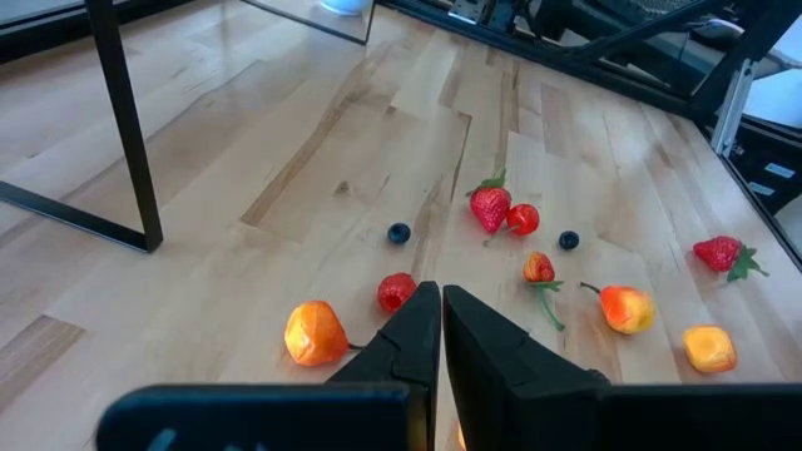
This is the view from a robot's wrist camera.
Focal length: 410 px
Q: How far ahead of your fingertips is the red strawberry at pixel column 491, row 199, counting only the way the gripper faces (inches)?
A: 8.5in
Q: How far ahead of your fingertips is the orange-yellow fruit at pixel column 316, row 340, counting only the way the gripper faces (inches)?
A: 2.7in
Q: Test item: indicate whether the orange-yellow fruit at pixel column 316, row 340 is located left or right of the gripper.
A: left
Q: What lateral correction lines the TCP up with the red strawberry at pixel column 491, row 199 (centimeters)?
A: right by 5.8cm
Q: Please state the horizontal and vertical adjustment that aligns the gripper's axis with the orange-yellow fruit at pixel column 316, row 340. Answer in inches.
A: left by 2.1in / down by 2.4in
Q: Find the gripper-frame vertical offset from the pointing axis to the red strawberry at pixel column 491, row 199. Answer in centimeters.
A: down by 3.3cm
